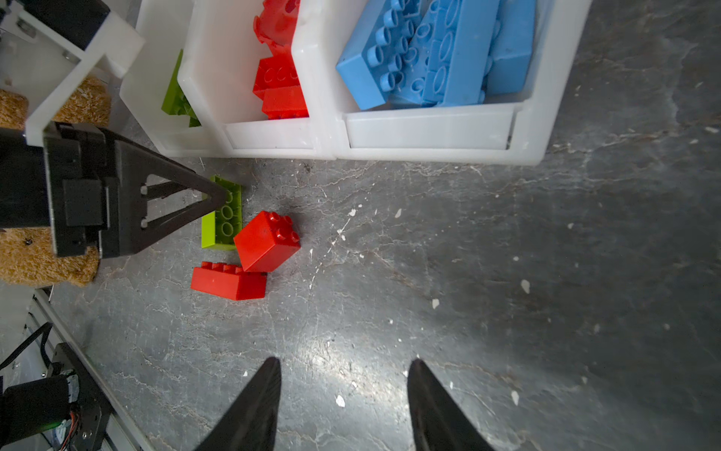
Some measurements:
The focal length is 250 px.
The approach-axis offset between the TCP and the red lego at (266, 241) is 10.7 centimeters.
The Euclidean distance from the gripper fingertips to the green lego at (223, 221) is 19.6 centimeters.
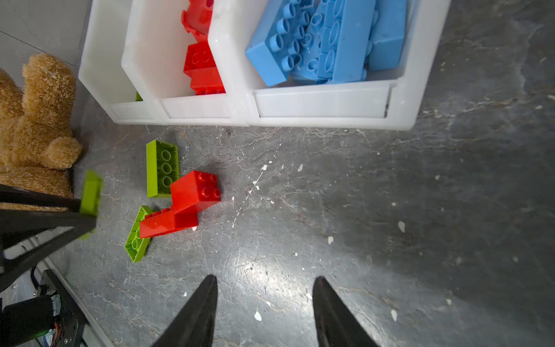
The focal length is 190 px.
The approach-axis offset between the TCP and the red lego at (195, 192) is 10.0 centimeters.
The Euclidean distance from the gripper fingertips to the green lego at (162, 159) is 20.5 centimeters.
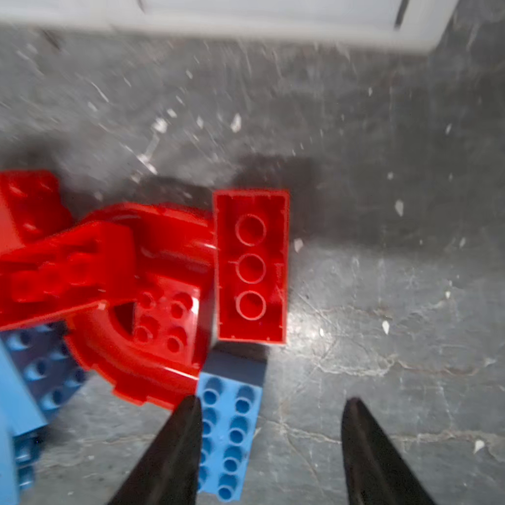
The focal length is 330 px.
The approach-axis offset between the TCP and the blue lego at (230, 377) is 5.1 centimeters.
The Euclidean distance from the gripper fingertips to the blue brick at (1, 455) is 17.3 centimeters.
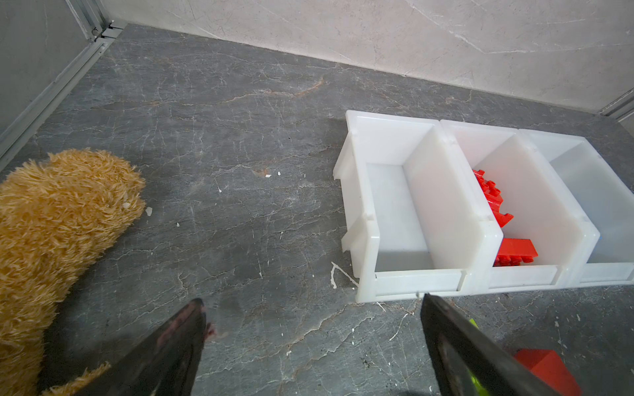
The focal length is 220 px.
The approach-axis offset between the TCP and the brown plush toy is 6.6 centimeters.
